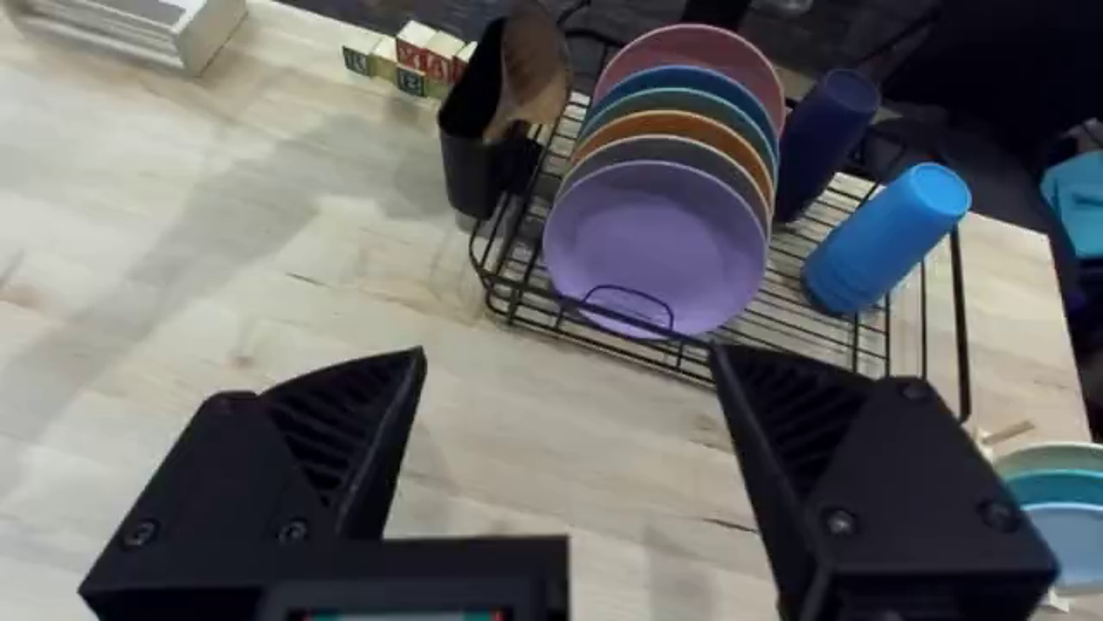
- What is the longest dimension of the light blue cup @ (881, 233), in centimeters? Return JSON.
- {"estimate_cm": 16.0}
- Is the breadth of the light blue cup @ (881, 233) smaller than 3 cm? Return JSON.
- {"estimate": false}
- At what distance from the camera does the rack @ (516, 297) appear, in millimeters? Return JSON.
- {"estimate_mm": 542}
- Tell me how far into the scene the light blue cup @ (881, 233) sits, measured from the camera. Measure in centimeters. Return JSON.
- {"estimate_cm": 51.5}
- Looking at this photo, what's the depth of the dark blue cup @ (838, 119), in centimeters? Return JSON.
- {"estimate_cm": 52.5}
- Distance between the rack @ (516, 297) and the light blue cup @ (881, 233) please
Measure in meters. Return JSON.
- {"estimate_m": 0.306}
